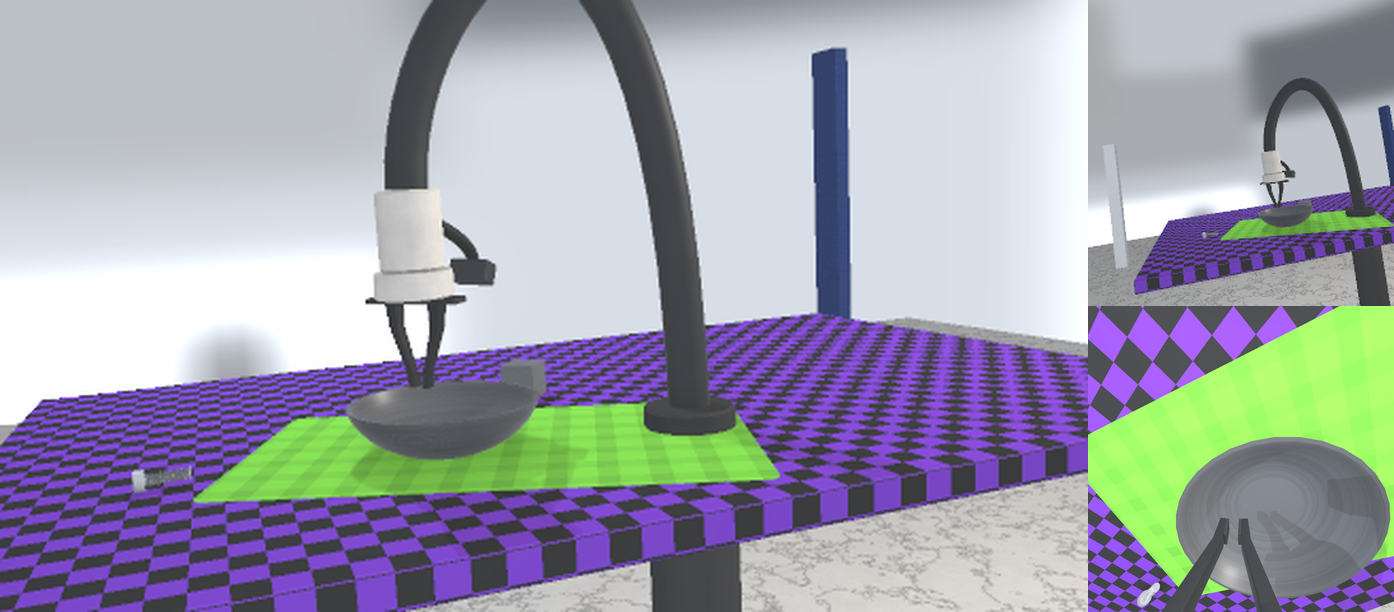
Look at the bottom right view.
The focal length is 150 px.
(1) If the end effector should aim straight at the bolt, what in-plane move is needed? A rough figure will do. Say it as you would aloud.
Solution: Left six inches and down eight inches
